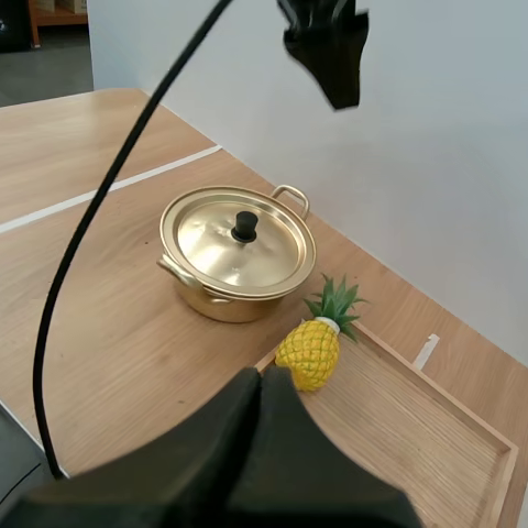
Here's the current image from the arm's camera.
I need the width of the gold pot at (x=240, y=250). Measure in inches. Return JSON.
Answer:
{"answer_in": 6.4}
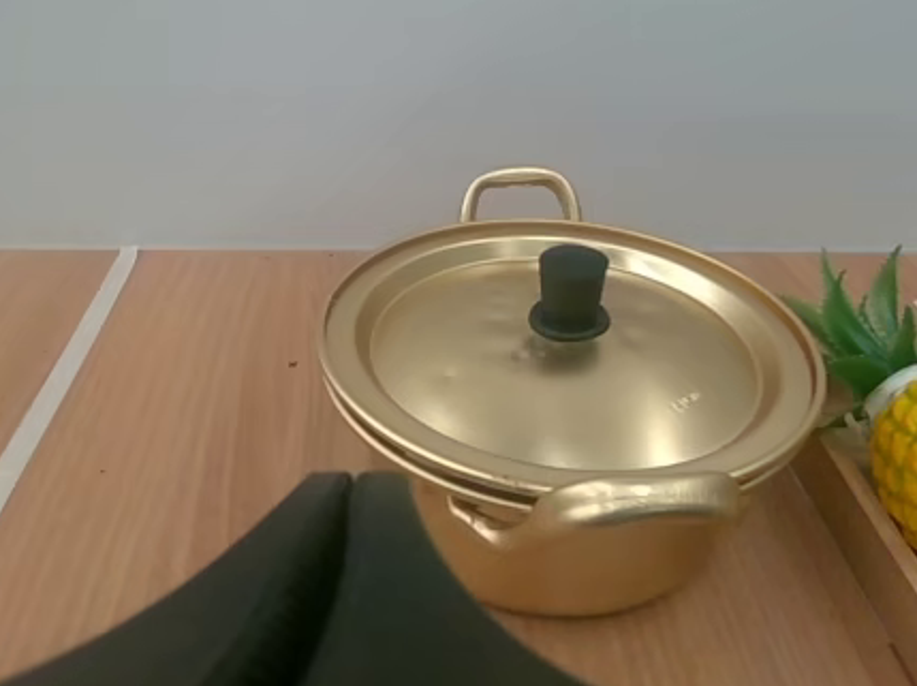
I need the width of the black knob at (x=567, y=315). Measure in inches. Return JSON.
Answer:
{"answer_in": 0.8}
